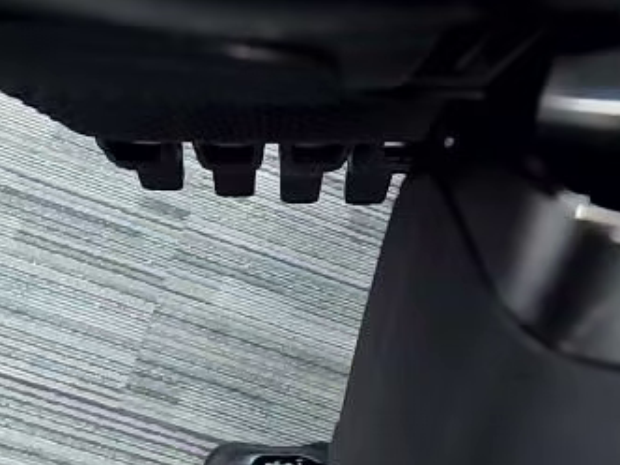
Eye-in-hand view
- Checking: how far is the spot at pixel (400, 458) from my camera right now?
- 0.067 metres
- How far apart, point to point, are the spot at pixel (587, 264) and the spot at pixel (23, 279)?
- 0.550 metres
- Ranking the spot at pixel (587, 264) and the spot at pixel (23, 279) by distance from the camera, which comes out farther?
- the spot at pixel (23, 279)
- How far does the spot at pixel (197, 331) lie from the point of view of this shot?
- 0.534 metres
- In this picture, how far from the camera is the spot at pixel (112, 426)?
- 0.500 metres
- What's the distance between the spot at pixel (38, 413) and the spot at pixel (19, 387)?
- 0.030 metres
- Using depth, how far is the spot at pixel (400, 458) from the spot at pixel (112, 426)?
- 0.499 metres
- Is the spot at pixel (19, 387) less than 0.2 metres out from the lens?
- no
